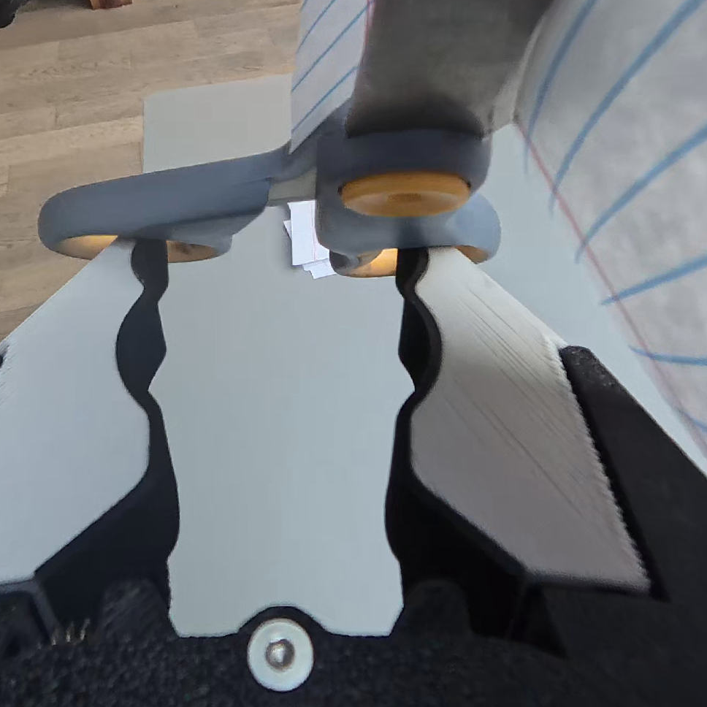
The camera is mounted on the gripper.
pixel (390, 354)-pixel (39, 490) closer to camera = pixel (39, 490)
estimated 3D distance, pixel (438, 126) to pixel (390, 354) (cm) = 56.1
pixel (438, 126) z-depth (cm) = 7.5
